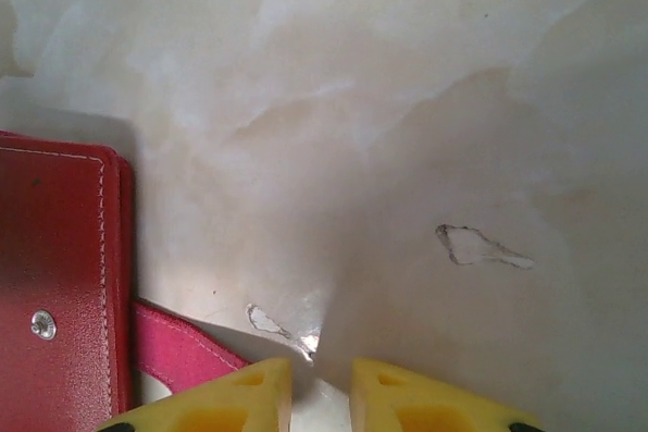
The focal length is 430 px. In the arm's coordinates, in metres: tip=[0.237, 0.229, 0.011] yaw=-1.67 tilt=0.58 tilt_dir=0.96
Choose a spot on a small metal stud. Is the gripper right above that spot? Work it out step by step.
Small metal stud: at (42, 326)
Spot straight below the gripper: (329, 372)
Offset right in the picture ≈ -0.083 m
Offset up in the picture ≈ -0.001 m
Picture right, in the arm's axes = (cos(yaw), sin(yaw)) = (cos(-1.67), sin(-1.67)) = (-0.099, -0.995)
Picture up, in the arm's axes = (-sin(yaw), cos(yaw)) = (0.995, -0.099)
Move = offset right × picture right + offset up × picture up = -0.083 × (-0.099, -0.995) + (-0.001) × (0.995, -0.099) = (0.007, 0.083) m
New position = tip + move = (0.237, 0.229) + (0.007, 0.083) = (0.244, 0.312) m
Length of the move = √(0.007² + 0.083²) = 0.083 m
Lined up (within 0.02 m)? 0.083 ≥ 0.02, so no
